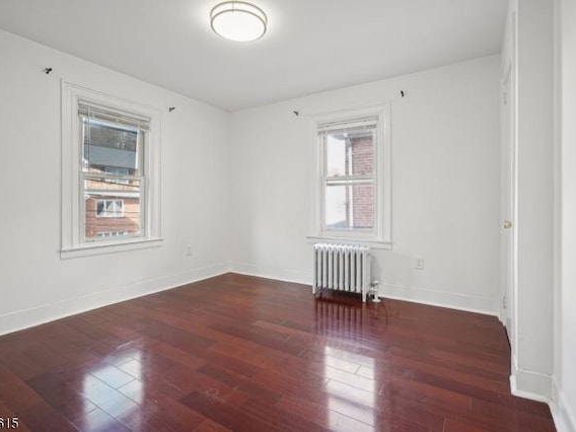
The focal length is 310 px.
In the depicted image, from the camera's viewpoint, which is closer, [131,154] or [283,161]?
[131,154]

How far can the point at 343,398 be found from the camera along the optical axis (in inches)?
68.6

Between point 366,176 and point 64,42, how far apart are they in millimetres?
3353

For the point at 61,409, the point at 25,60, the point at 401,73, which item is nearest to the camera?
the point at 61,409

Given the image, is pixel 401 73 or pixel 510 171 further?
pixel 401 73

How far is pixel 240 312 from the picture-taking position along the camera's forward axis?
3.14m

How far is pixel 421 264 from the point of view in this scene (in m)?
3.44

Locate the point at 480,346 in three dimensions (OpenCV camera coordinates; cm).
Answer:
(148, 100, 238)

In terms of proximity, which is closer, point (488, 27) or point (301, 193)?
point (488, 27)

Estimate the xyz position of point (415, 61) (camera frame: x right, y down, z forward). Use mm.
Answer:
(1300, -1580, 3160)

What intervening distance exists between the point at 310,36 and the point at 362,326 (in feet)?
8.52

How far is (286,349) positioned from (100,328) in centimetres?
170

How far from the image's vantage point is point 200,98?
4312 millimetres

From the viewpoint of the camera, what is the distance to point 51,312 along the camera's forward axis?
9.58 feet

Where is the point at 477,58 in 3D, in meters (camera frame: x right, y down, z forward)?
(1.89, -1.57, 3.09)

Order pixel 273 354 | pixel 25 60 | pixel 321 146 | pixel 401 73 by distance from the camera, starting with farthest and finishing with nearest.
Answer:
pixel 321 146 → pixel 401 73 → pixel 25 60 → pixel 273 354

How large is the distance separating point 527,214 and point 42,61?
4024mm

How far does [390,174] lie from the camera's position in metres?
3.60

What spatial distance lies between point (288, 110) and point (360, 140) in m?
1.14

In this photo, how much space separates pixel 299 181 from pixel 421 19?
2.29m

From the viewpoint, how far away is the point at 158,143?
12.8 feet

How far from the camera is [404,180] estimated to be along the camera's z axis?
3.53m

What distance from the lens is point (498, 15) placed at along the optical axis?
240 cm
